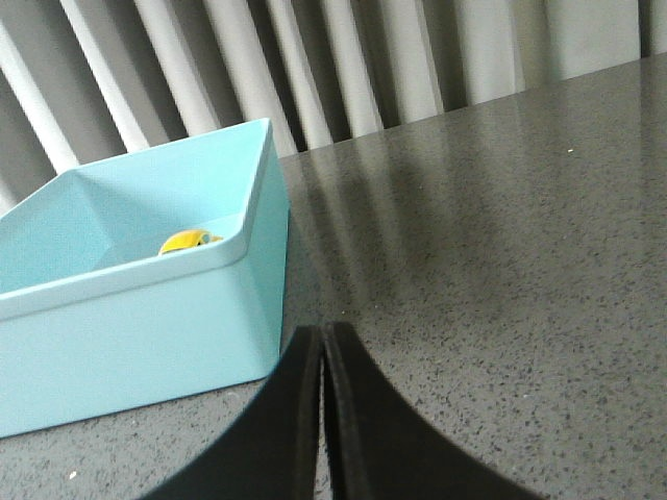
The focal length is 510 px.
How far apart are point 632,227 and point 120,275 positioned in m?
0.35

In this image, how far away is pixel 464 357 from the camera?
0.30 metres

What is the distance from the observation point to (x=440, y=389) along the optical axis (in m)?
0.28

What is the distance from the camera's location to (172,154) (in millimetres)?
569

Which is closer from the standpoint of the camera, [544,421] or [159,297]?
[544,421]

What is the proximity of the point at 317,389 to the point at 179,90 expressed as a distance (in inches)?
28.95

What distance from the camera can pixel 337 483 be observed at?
3.15 inches

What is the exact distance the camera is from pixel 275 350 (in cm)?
32.6

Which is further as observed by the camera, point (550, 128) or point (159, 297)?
point (550, 128)

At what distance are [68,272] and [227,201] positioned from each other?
7.09 inches

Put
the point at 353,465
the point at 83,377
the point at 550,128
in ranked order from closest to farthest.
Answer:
the point at 353,465, the point at 83,377, the point at 550,128

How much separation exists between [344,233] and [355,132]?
1.092 ft

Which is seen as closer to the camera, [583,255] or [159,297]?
[159,297]

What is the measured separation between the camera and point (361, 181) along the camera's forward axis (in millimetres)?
610

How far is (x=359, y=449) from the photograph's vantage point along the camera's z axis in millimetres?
69

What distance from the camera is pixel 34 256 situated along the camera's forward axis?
18.49 inches

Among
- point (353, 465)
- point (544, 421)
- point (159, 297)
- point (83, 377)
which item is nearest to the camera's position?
point (353, 465)

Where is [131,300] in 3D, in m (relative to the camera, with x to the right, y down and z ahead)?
(-0.112, 0.041, 0.284)

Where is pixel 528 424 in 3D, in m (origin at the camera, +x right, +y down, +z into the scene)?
(0.095, 0.097, 0.252)

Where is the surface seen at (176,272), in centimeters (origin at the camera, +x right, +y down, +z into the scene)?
(-8.5, 2.5, 27.7)

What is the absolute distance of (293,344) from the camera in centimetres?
10.1

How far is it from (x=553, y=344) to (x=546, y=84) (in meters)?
0.58

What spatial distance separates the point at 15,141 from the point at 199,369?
67.9cm
